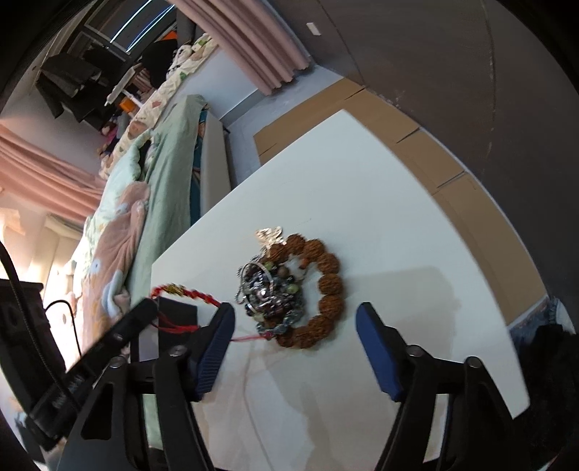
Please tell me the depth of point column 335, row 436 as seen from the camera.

0.130 m

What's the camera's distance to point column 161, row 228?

0.485 m

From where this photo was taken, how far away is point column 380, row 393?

0.129 m

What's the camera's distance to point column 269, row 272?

0.192 m

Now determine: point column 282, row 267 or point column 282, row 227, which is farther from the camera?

Point column 282, row 227

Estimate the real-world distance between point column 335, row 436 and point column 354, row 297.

0.118 m

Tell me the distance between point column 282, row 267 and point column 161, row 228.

0.438 m

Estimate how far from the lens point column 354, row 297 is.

0.169 m

